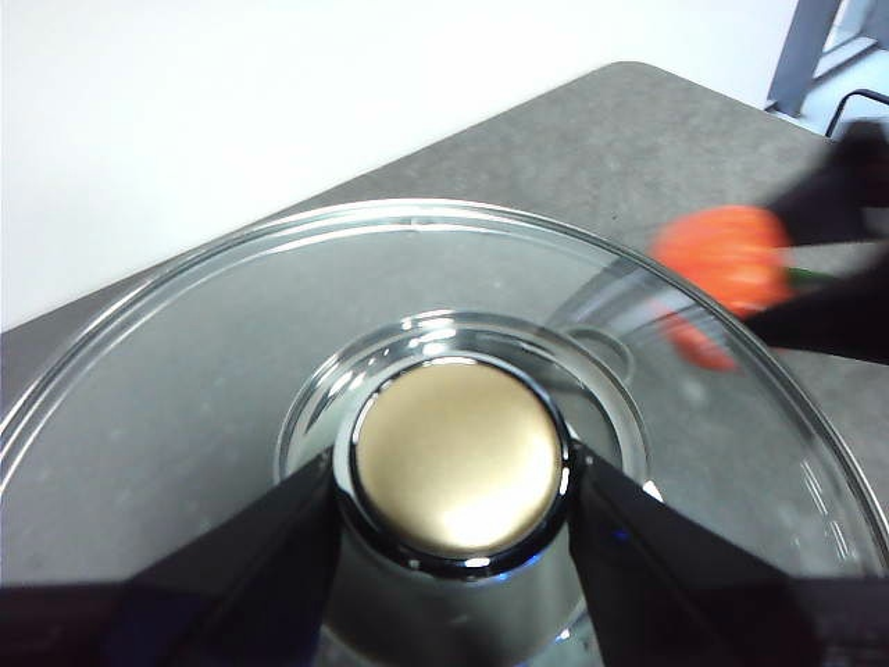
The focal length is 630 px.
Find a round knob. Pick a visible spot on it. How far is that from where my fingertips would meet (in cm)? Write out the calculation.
Where the fingertips would meet: at (454, 461), depth ≈ 13.3 cm
Round knob: at (459, 448), depth ≈ 10.7 cm
Ahead = object depth - fingertip depth = 10.7 - 13.3 = -2.6 cm
Right of the fingertips ≈ 0.1 cm
Down from the fingertips ≈ -0.7 cm
Straight-line distance = √(ahead² + right² + down²) = √((-2.6)² + 0.1² + (-0.7)²) = 2.7 cm
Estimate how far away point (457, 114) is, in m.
0.942
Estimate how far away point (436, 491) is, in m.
0.102
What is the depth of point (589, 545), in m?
0.108
